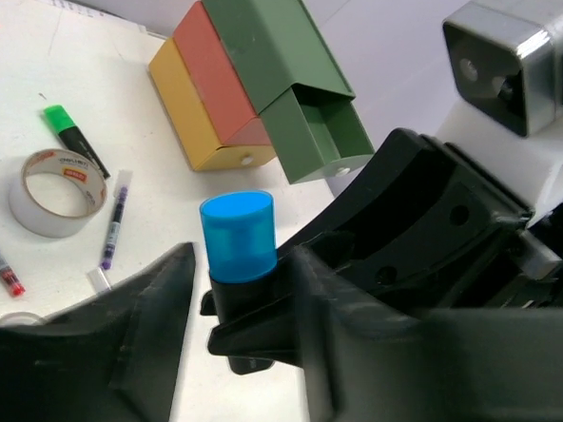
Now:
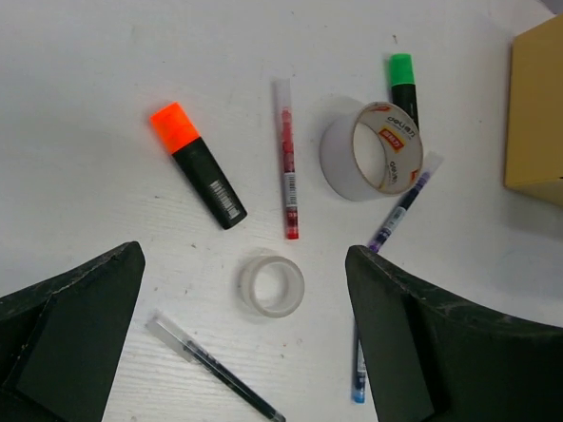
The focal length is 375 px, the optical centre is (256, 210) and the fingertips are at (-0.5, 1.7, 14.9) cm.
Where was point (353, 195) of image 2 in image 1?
[61, 232]
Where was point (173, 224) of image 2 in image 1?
out of view
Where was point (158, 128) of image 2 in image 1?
out of view
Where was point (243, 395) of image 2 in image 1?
out of view
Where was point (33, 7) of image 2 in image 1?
out of view
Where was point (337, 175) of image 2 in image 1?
[36, 224]
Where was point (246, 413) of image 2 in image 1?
out of view
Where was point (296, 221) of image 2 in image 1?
[14, 278]
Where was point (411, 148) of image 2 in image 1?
[92, 175]
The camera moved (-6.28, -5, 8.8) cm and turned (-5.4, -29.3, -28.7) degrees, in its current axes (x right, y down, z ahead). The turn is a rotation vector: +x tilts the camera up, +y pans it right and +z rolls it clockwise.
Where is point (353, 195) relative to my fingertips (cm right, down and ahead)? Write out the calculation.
Match in image 1: (61, 232)
Lens distortion: small
Corrected for the turn = (61, 232) rotated by (5.4, 29.3, 28.7) degrees = (280, 155)
Shift in x = 280 − 353 = -73 px
Pixels from centre = 280 − 256 = 24 px
Depth = (focal length × move right − pixels from centre × move ahead) / shift = (375 × (-6.28) − 24 × 8.8) / (-73) = (-2355 − 211.2) / (-73) = -2566.2 / (-73) = 35.2 cm
Right of the camera = (x − centre x) × depth / focal length = (353 − 256) × 35.2 / 375 = 9.1 cm
Down from the camera = (y − centre y) × depth / focal length = (195 − 210) × 35.2 / 375 = -1.4 cm
From the fingertips = (right, down, depth) − fingertips = (9.1, -1.4, 35.2) − (-0.5, 1.7, 14.9) = (9.6, -3.1, 20.3) cm
Is that point where the fingertips would close? no
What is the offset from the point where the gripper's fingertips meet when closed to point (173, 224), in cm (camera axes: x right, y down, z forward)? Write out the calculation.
Match in image 1: out of view, so can't triangulate
Estimated depth ≈ 29.0 cm
Right of the camera = (x − centre x) × depth / focal length = (173 − 256) × 29.0 / 375 = -6.4 cm
Down from the camera = (y − centre y) × depth / focal length = (224 − 210) × 29.0 / 375 = 1.1 cm
From the fingertips = (right, down, depth) − fingertips = (-6.4, 1.1, 29.0) − (-0.5, 1.7, 14.9) = (-5.9, -0.6, 14.1) cm
Is that point where the fingertips would close? no
